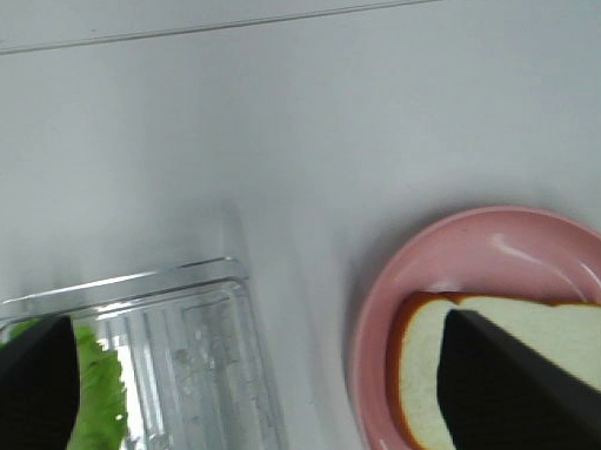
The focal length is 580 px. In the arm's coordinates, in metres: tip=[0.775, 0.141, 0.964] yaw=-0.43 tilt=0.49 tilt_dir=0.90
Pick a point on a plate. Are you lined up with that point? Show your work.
Plate: at (532, 253)
Going straight down, the gripper lands at: (198, 296)
Offset right in the image: about 0.212 m
Offset up in the image: about 0.030 m
Image right, in the arm's axes = (cos(yaw), sin(yaw)) = (cos(-0.43), sin(-0.43)) = (0.909, -0.417)
Image up, in the arm's axes = (-sin(yaw), cos(yaw)) = (0.417, 0.909)
Move = offset right * image right + offset up * image up = 0.212 * (0.909, -0.417) + 0.030 * (0.417, 0.909) = (0.205, -0.061) m
Target = tip + move = (0.775, 0.141) + (0.205, -0.061) = (0.980, 0.080) m
Distance to move = sqrt(0.205^2 + (-0.061)^2) = 0.214 m
Lined up (within 0.02 m)? 0.214 >= 0.02, so no
